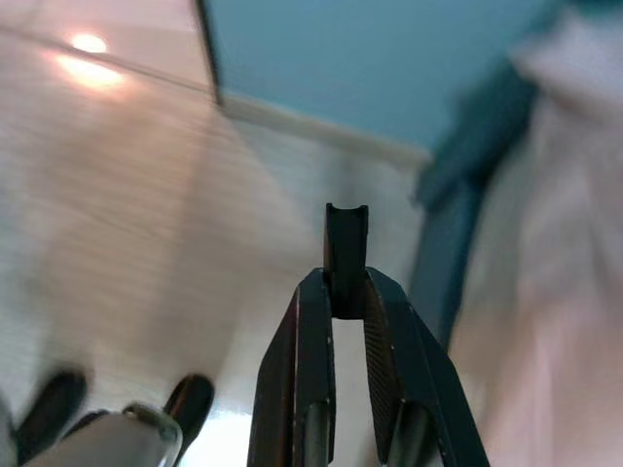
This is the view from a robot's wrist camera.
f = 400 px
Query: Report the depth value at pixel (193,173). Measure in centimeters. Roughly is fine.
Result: 75cm.
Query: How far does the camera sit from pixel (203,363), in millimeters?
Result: 656mm.
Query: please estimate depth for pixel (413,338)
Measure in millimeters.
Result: 77mm.
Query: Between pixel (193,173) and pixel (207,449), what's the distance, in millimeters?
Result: 477mm.
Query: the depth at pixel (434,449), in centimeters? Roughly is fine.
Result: 6cm.
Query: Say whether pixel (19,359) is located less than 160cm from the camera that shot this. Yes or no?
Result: Yes.
